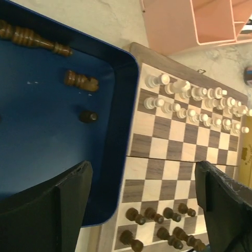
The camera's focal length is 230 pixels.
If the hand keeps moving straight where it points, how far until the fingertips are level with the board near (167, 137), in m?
0.126 metres.
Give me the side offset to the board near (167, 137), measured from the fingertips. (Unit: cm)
Right by 2.1 centimetres.
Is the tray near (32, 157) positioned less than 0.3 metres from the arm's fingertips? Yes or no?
Yes.
